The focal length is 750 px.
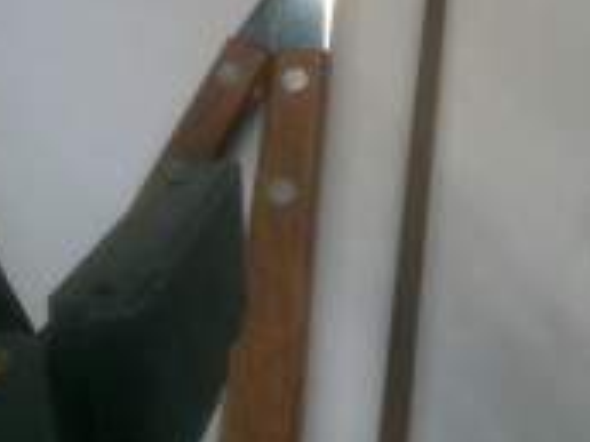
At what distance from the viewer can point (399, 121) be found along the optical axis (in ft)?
0.578

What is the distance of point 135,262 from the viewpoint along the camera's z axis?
3.07 inches

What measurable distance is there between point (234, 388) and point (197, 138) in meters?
0.056

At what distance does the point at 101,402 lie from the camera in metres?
0.072

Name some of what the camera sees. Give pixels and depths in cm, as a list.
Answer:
- knife (269, 262): 15.9 cm

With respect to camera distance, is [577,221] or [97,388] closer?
[97,388]

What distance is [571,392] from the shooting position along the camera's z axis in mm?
149

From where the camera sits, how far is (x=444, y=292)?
16.1 centimetres

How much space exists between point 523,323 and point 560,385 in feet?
0.048

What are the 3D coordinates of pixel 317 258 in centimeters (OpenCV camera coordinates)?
(0.6, 0.8, 16.9)

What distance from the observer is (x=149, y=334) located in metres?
0.073

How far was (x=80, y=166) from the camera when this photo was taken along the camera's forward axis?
18.8 cm

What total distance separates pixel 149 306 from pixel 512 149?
0.388 ft

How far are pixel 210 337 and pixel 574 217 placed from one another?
10.1 centimetres

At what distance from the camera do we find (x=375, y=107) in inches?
7.03

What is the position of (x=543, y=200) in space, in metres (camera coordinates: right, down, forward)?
(0.056, -0.005, 0.163)

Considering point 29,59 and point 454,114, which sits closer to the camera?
point 454,114

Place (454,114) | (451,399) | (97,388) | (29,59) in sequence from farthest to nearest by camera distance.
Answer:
(29,59) > (454,114) > (451,399) > (97,388)
